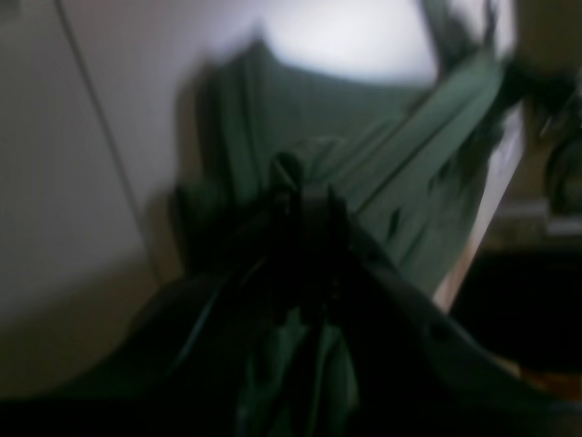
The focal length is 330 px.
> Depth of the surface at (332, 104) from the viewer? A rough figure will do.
22 cm.
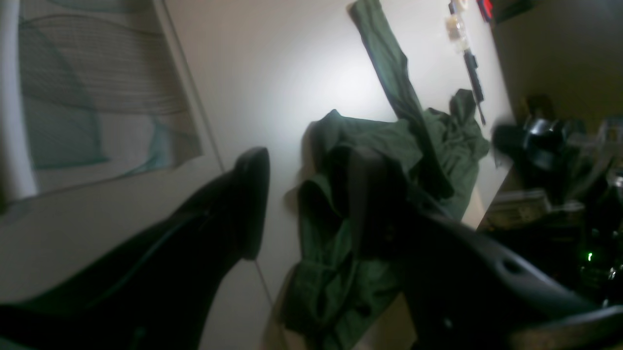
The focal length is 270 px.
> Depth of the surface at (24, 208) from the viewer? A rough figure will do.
13 cm.
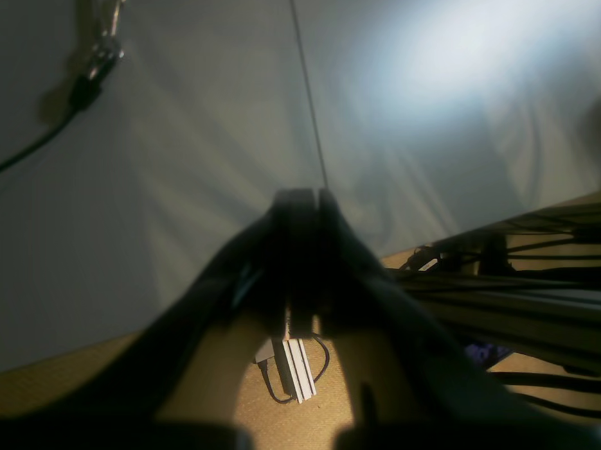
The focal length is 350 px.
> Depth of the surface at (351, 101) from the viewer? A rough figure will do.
25 cm.
